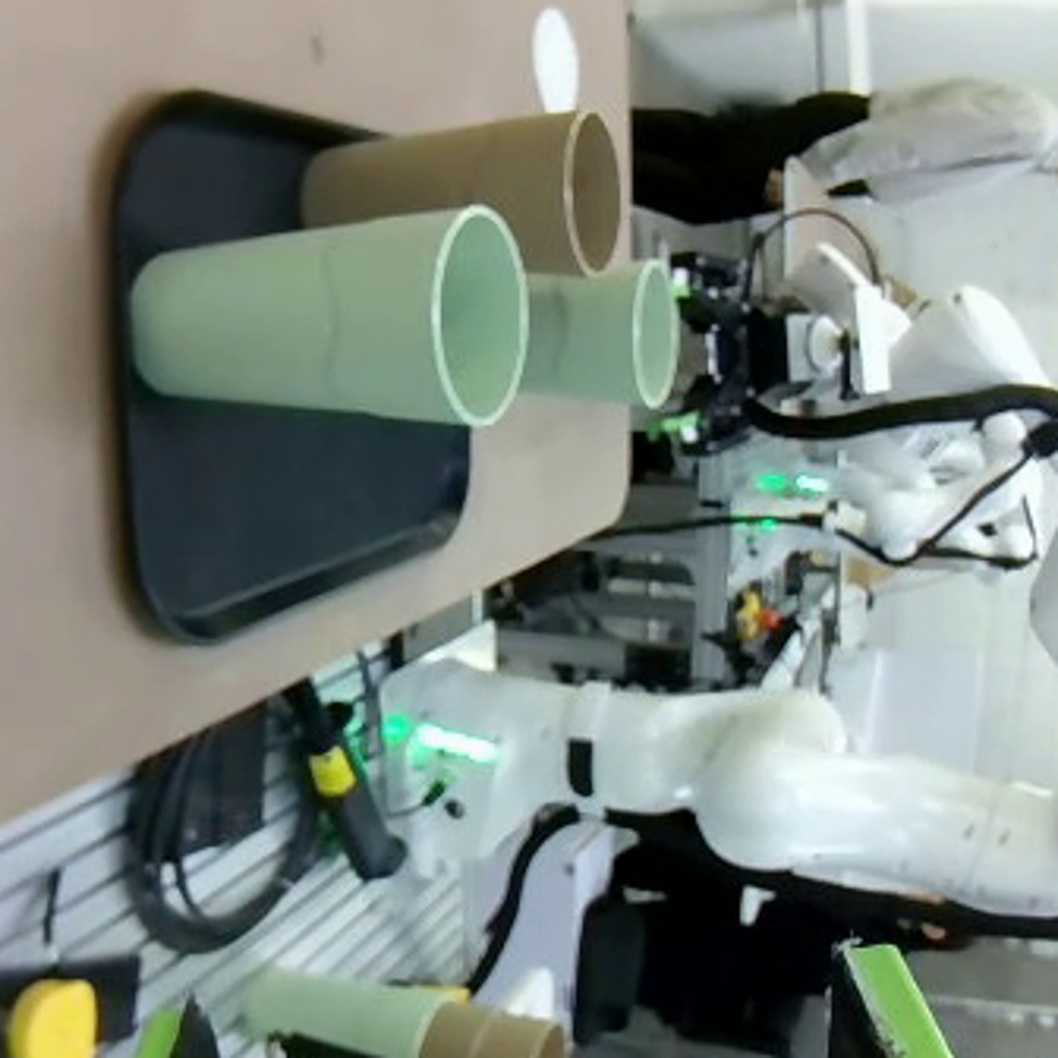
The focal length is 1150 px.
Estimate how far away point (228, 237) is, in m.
0.543
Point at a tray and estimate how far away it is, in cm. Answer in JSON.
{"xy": [262, 511], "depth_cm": 59.5}
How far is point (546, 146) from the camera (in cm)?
52.8
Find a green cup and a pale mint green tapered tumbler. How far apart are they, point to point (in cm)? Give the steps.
Green cup: at (606, 332), depth: about 62.8 cm
Pale mint green tapered tumbler: at (376, 316), depth: about 41.8 cm
Gap across the image: about 11.8 cm
Depth gap = 62.8 - 41.8 = 21.0 cm
Straight-line distance = sqrt(gap across the image^2 + depth gap^2) = sqrt(11.8^2 + 21.0^2) = 24.1 cm
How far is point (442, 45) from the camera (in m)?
0.727
